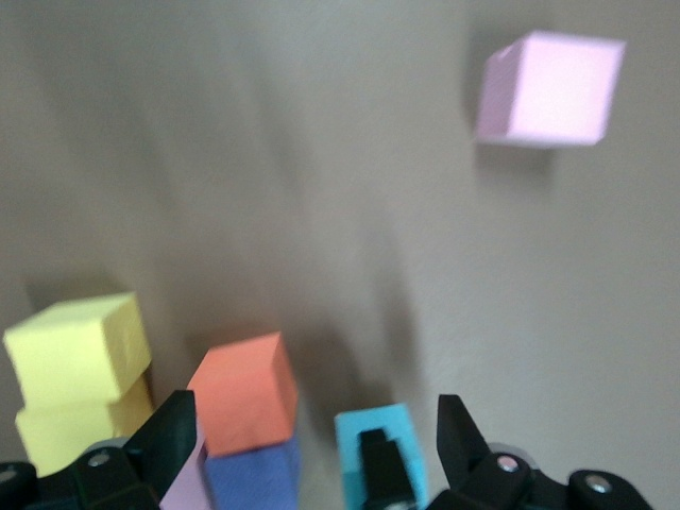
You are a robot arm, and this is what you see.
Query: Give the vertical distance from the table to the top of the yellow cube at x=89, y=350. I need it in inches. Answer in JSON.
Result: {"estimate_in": 2.4}
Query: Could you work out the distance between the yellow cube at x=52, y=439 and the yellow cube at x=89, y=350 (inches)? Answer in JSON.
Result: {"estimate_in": 2.8}
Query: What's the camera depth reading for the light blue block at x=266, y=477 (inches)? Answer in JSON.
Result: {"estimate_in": 10.9}
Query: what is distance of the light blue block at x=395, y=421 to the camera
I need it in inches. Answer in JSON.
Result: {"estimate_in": 11.6}
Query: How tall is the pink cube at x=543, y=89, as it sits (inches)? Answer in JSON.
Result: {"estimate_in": 2.3}
